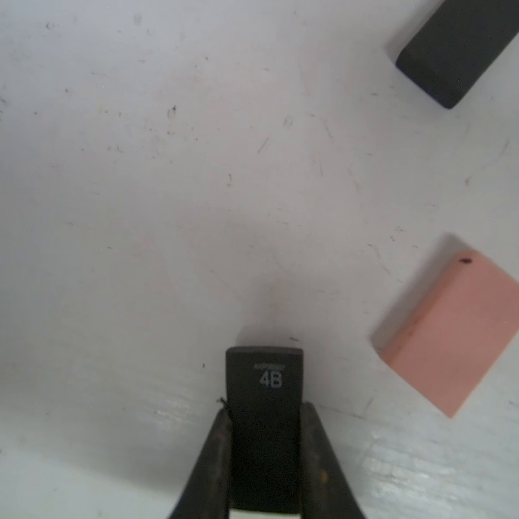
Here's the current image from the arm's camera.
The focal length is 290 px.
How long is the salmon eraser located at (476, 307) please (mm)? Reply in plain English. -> close to 43 mm
